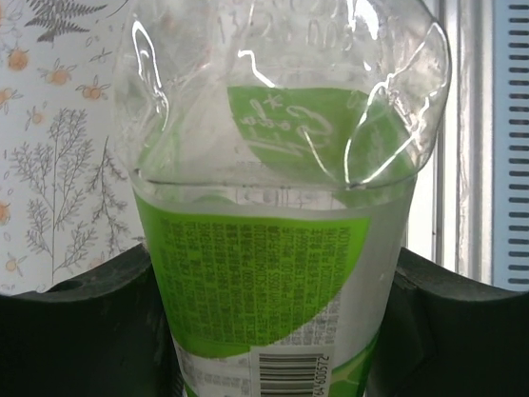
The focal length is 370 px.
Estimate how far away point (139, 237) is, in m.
0.323
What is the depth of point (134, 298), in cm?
7.6
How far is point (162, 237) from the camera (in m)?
0.069
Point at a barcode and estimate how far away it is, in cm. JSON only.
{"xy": [297, 375], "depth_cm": 7.8}
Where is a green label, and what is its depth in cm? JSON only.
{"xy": [242, 282], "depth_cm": 6.6}
